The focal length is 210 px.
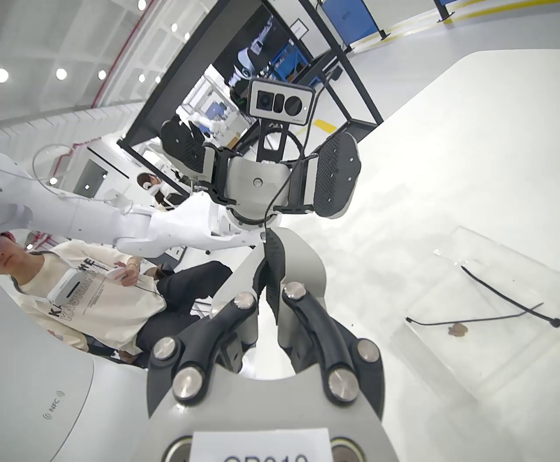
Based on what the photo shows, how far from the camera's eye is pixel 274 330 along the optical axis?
1.025ft

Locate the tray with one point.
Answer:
(503, 362)

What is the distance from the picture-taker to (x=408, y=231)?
0.251 metres

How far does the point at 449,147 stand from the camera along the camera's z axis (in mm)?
275

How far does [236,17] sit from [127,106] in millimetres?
3997

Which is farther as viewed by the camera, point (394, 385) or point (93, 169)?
point (93, 169)

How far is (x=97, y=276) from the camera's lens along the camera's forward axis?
81.8 cm

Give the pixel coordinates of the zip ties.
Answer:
(484,317)

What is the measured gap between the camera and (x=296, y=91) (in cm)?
20.2

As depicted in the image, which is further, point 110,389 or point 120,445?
point 110,389

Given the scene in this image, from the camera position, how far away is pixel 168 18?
319.2cm

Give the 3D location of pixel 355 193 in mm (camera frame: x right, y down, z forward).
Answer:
(146, -60, 365)

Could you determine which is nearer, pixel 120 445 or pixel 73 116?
pixel 120 445

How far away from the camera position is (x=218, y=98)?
12.079ft

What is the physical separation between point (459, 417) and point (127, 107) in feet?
16.001

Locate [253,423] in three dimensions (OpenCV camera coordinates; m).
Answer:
(-0.004, 0.049, 0.051)

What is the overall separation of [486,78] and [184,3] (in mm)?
4952

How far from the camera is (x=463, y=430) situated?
0.412ft

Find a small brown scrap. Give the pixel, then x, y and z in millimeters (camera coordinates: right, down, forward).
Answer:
[456,329], at (154, 85, 164)

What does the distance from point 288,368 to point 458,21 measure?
3.031 m
